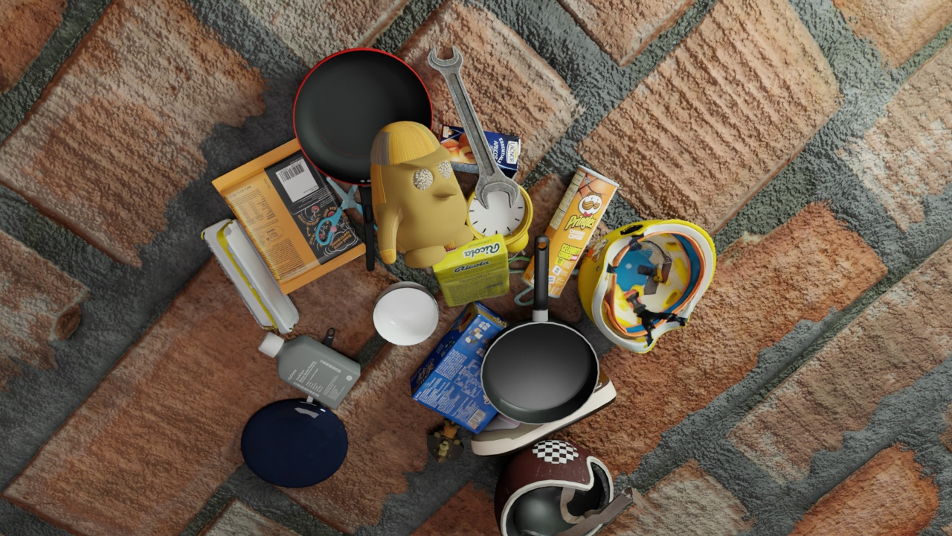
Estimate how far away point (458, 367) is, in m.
1.216
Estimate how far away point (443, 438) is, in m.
1.280
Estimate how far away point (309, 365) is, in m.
1.182
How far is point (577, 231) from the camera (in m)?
1.120
